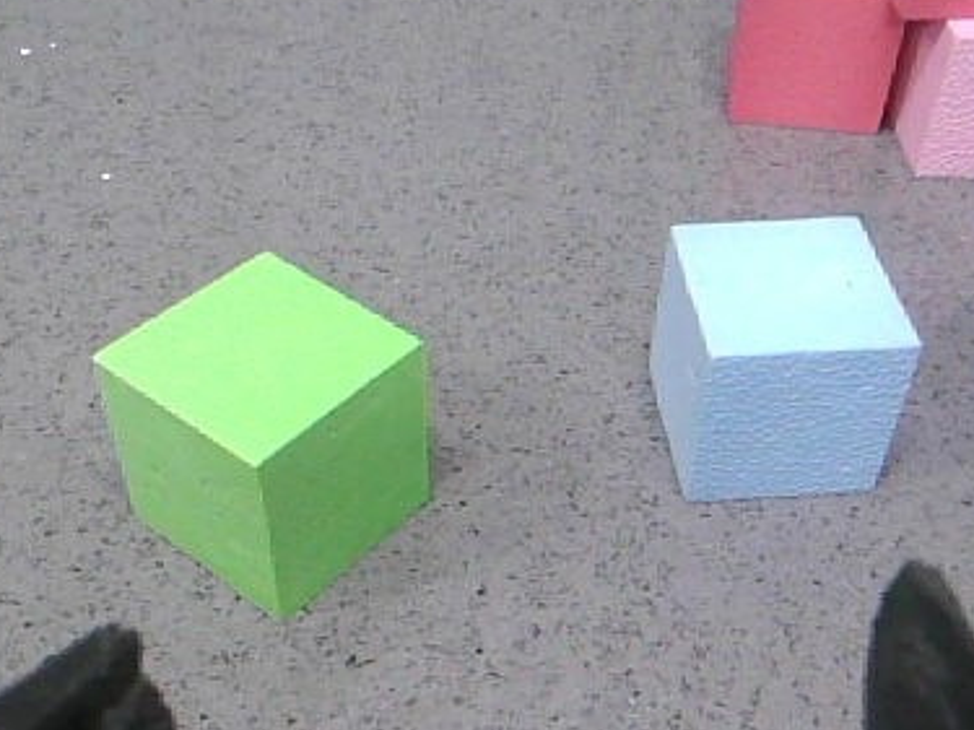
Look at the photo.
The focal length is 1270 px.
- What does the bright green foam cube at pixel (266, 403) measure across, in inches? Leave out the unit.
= 3.5
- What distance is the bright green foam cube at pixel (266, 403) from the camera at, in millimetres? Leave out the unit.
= 314
